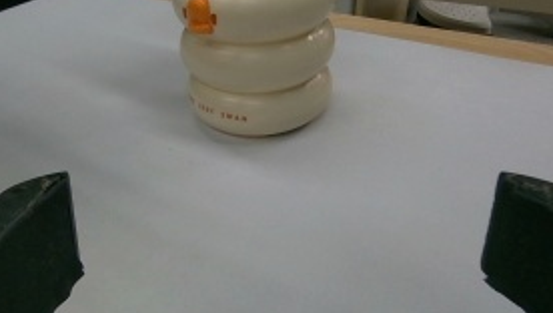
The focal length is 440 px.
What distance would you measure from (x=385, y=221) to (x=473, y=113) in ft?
0.428

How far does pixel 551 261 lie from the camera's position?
0.262 feet

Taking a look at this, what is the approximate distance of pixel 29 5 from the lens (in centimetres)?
55.4

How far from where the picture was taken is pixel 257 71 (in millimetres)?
261

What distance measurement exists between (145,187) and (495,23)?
205.6 centimetres

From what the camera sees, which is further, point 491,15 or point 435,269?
point 491,15

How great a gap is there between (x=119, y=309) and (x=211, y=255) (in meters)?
0.049

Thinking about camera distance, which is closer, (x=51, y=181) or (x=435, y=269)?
(x=51, y=181)

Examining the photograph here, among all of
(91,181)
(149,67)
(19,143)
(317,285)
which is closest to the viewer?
(317,285)

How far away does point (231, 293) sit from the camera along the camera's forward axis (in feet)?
0.644

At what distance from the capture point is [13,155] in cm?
28.3

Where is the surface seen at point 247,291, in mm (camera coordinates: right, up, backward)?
(-14, -61, -197)

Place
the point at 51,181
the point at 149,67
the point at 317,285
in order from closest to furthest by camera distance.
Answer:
the point at 51,181 → the point at 317,285 → the point at 149,67

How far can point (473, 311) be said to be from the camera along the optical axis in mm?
189

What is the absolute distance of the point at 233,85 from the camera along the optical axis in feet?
0.879

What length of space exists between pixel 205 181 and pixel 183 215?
3.0 centimetres

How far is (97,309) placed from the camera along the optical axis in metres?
0.189

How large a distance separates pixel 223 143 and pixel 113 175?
0.074 m

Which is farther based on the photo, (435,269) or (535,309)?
(435,269)

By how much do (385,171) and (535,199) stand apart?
18.3 cm

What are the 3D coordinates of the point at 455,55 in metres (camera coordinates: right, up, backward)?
(0.153, 0.087, -0.388)

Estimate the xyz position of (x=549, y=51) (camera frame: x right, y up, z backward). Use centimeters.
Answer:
(25.4, 9.8, -42.9)

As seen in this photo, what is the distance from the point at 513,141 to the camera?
286 mm
